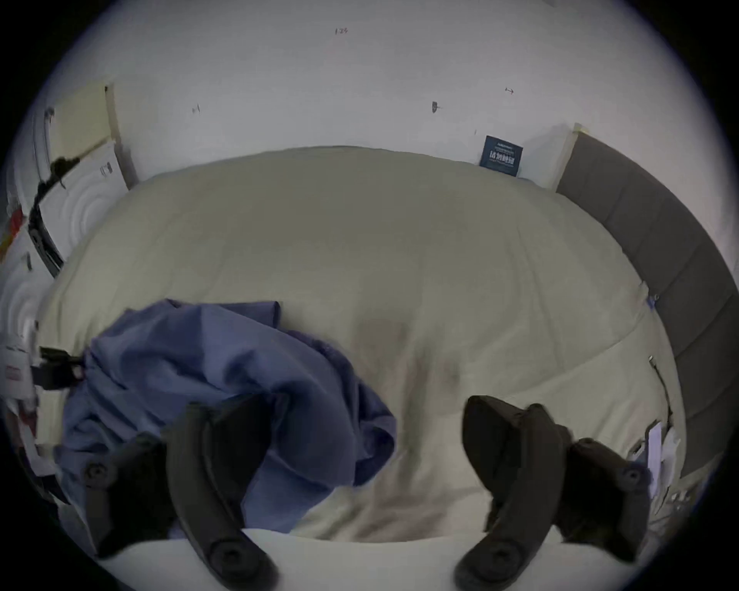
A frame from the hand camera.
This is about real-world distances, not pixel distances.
Could you work out the distance between the spot at pixel (505, 228) and the spot at pixel (403, 382)?
Straight line: 31.8 centimeters.

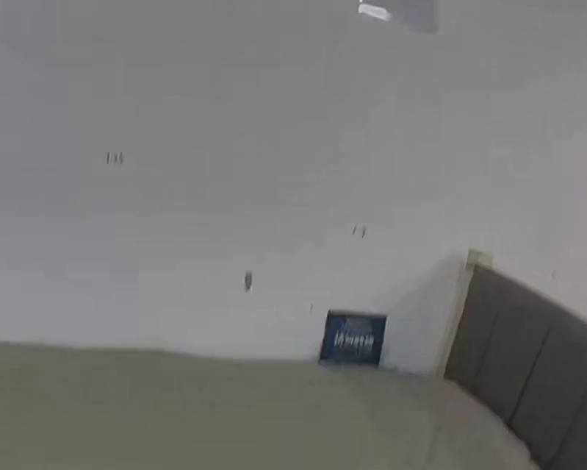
Could you work out the distance between the spot at pixel (502, 225) and the spot at pixel (56, 349)?
Straight line: 128.5 centimeters.

